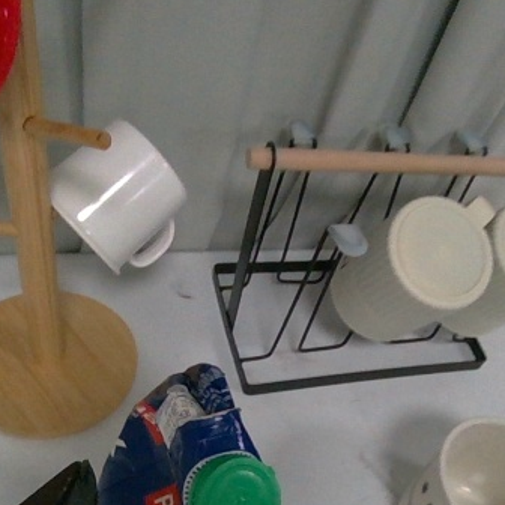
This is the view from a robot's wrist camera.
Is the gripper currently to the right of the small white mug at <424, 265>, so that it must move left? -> nope
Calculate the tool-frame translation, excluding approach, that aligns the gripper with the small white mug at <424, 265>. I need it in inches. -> right: 3.3 in, down: 3.0 in
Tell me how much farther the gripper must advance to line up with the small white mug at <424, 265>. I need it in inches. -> 10.6 in
